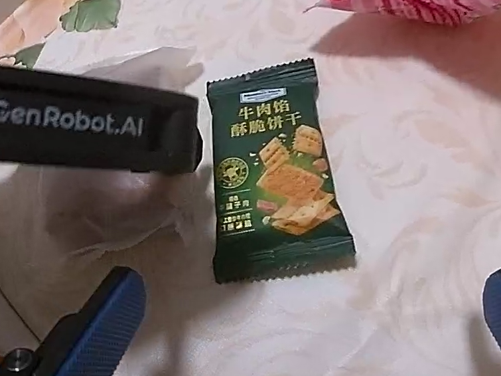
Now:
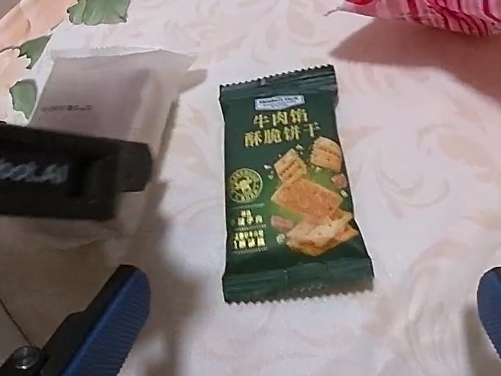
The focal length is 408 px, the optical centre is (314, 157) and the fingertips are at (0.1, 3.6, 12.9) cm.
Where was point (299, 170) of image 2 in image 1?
[282, 157]
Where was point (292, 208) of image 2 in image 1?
[276, 192]
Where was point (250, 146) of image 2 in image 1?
[236, 136]
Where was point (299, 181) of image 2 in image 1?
[282, 167]
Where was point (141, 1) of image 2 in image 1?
[130, 7]
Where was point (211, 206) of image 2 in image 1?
[201, 193]
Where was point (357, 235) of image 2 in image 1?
[338, 214]
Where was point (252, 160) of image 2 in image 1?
[238, 149]
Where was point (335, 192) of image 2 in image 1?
[316, 175]
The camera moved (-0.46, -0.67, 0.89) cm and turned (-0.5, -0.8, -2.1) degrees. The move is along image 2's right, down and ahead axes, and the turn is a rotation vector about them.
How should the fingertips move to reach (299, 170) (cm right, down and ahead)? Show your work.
In image 1: (282, 157)
Lens distortion: small
Corrected for the turn = (282, 157) rotated by (0.5, 0.8, 2.1) degrees = (288, 152)
Parallax in y = 152 − 170 = -18 px
Pixels from centre = 152 − 157 = -5 px
Depth = (focal length × move down − pixels from centre × move ahead) ÷ parallax = (408 × (-0.67) − (-5) × 0.89) ÷ (-18) = (-273.36 − (-4.45)) ÷ (-18) = -268.91 ÷ (-18) = 14.9 cm
Right of the camera = (x − centre x) × depth ÷ focal length = (299 − 314) × 14.9 ÷ 408 = -0.5 cm
Down from the camera = (y − centre y) × depth ÷ focal length = (170 − 157) × 14.9 ÷ 408 = 0.5 cm
From the fingertips = (right, down, depth) − fingertips = (-0.5, 0.5, 14.9) − (0.1, 3.6, 12.9) = (-0.6, -3.1, 2.0) cm
Would the fingertips close on that exact spot? no
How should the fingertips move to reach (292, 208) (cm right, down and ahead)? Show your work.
In image 1: (276, 192)
Lens distortion: small
Corrected for the turn = (276, 192) rotated by (0.5, 0.8, 2.1) degrees = (281, 187)
Parallax in y = 187 − 208 = -21 px
Pixels from centre = 187 − 157 = 30 px
Depth = (focal length × move down − pixels from centre × move ahead) ÷ parallax = (408 × (-0.67) − 30 × 0.89) ÷ (-21) = (-273.36 − 26.7) ÷ (-21) = -300.06 ÷ (-21) = 14.3 cm
Right of the camera = (x − centre x) × depth ÷ focal length = (292 − 314) × 14.3 ÷ 408 = -0.8 cm
Down from the camera = (y − centre y) × depth ÷ focal length = (208 − 157) × 14.3 ÷ 408 = 1.8 cm
From the fingertips = (right, down, depth) − fingertips = (-0.8, 1.8, 14.3) − (0.1, 3.6, 12.9) = (-0.9, -1.8, 1.4) cm
Would the fingertips close on that exact spot? no
